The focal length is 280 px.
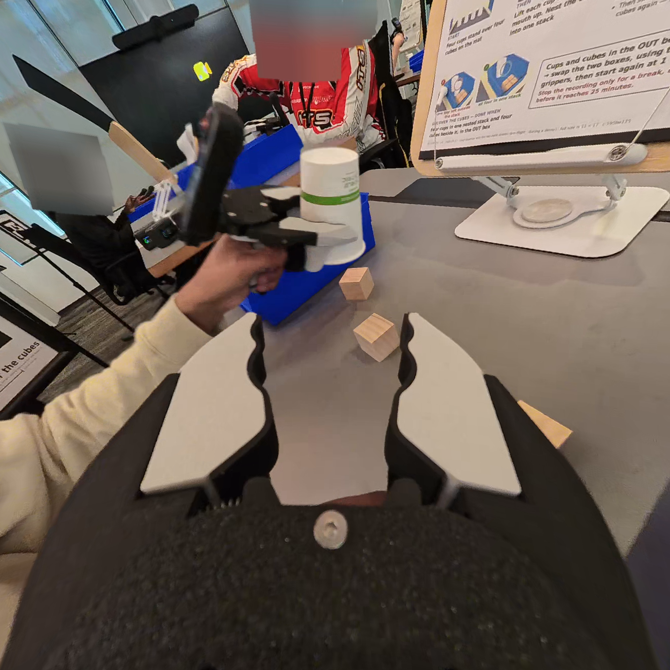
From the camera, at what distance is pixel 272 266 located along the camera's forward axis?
0.32m

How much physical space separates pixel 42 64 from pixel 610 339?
5.66 meters

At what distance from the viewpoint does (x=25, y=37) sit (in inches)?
122.82

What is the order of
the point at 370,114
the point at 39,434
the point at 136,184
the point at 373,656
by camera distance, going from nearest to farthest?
the point at 373,656
the point at 39,434
the point at 370,114
the point at 136,184

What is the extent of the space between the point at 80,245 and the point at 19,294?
3.06 meters

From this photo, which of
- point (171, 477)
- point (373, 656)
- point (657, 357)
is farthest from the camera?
point (657, 357)

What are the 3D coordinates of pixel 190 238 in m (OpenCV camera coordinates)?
(-0.148, -0.098, 0.286)

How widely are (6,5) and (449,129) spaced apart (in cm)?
549.5

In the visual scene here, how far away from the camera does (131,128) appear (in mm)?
3030

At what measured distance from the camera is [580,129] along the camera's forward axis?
27.8 centimetres

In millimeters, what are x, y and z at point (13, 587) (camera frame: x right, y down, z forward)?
(-299, 235, 262)

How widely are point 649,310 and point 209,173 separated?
439 mm

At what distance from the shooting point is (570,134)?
284 millimetres

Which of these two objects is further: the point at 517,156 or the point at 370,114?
the point at 370,114

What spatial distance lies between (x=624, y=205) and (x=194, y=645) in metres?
0.58

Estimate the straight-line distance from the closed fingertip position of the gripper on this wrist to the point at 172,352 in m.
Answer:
0.28

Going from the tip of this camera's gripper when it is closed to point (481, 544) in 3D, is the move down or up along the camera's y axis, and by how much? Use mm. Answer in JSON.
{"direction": "down", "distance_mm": 45}

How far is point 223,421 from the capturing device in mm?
73

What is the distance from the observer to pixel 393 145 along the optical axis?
1.44 m

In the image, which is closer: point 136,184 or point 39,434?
point 39,434

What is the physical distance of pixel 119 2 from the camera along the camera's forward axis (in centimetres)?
334.5

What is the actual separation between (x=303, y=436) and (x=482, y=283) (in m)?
0.31

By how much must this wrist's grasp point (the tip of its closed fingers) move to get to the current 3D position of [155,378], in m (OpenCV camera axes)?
(-0.223, 0.063, 0.207)

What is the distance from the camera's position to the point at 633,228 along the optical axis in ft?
1.15

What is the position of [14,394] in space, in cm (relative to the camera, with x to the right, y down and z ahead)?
(-55.6, 10.3, 48.8)

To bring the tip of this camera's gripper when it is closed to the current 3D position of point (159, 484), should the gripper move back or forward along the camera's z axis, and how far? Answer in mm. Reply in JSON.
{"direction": "back", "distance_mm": 84}

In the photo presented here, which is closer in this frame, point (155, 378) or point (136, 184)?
point (155, 378)
